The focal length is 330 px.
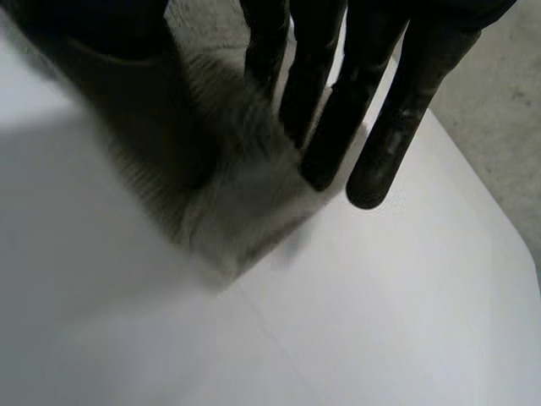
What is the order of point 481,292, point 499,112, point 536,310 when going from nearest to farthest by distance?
point 481,292, point 536,310, point 499,112

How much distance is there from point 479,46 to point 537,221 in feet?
0.971

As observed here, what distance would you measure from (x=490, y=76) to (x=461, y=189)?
19.2 cm

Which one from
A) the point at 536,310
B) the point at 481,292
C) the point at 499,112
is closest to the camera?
the point at 481,292

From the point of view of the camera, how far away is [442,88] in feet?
1.780

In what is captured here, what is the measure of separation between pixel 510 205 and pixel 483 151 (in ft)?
0.337

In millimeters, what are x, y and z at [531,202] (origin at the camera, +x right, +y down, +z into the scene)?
(427, 4, 534)

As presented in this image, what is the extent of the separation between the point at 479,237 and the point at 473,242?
0.034 m

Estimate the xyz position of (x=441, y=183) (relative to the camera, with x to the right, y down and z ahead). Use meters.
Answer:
(0.218, -0.020, 0.415)

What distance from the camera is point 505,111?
508mm

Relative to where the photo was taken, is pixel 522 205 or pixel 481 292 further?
pixel 522 205

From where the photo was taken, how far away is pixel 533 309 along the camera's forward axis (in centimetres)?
41.4

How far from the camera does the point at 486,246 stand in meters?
0.410

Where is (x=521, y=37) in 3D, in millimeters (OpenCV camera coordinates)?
(361, -230, 468)

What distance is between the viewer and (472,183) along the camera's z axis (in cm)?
51.4

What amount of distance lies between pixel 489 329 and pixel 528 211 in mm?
341

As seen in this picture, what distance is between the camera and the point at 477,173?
0.559 meters

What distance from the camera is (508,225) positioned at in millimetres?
537

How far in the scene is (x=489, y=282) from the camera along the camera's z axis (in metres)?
0.356

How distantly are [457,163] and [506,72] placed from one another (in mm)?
148

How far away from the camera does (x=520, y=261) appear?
0.478 m
